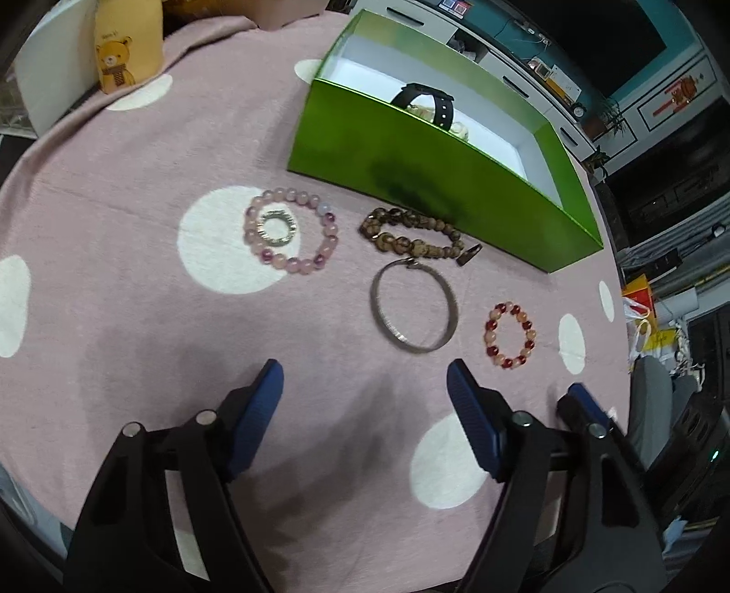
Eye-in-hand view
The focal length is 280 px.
Between the spot at (410, 247) and the spot at (259, 167), how far is it? Give it in mm. A rough figure will do.
Answer:
around 115 mm
What is the distance between the spot at (573, 415) and the spot at (427, 218), measured point to point? Give it in mm. A rough figure will do.
Answer:
around 179 mm
between the spot at (259, 167) and the spot at (427, 218) which is further from camera
Answer:
the spot at (427, 218)
Depth comparison between the spot at (573, 415) and the spot at (339, 72): which is farther?
Answer:
the spot at (339, 72)
Looking at this photo, what's the depth of the spot at (172, 422)? Give it in mm. A rough figure will do.
Answer:
around 102 mm
Is the spot at (194, 345) less than 59 mm out from the lens? True or false?
Answer:
false
How far into the scene is the spot at (410, 247), counting from the camera? Give it in mm. A rough figure will do.
Answer:
around 185 mm
